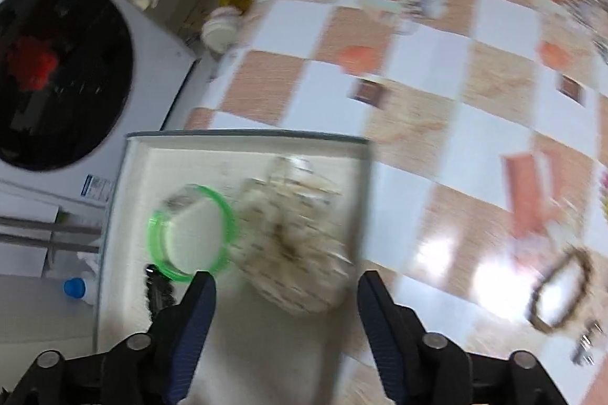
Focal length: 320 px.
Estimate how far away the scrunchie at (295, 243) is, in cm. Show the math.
Real size ≈ 10.2 cm
Opposite edges: (274, 157), (301, 314)
Apparent size = sqrt((301 - 274)^2 + (314 - 157)^2) = 159 px
Distance = focal length * real size / apparent size = 320 * 10.2 / 159 = 20.5 cm
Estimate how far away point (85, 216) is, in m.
0.85
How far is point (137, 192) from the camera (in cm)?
28.1
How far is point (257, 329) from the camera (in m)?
0.22
